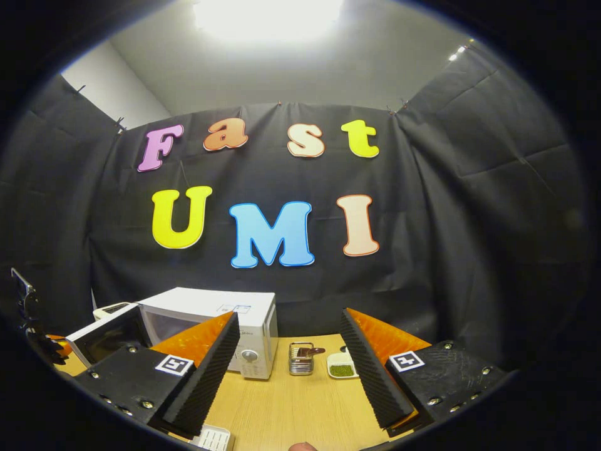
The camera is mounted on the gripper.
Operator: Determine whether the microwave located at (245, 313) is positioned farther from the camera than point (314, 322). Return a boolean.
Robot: false
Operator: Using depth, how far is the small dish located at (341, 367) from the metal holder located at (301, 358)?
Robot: 146 millimetres
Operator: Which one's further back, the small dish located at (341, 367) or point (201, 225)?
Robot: point (201, 225)
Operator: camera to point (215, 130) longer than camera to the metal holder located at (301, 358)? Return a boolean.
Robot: true
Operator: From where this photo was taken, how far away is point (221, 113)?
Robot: 931 millimetres
